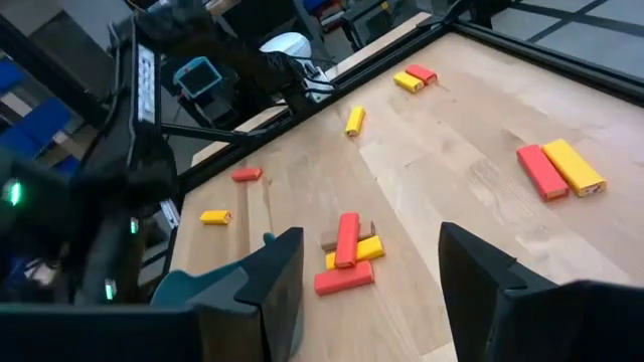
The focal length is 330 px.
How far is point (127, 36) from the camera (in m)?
0.37
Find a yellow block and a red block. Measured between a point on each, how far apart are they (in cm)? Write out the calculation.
Yellow block: pixel (587, 182), depth ≈ 32.2 cm
Red block: pixel (349, 219), depth ≈ 42.9 cm
Gap across the image ≈ 23.4 cm
Depth gap = 42.9 − 32.2 = 10.7 cm
Straight-line distance = √(gap across the image² + depth gap²) = √(23.4² + 10.7²) = 25.7 cm
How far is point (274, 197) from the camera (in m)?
0.60
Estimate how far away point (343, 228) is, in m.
0.42
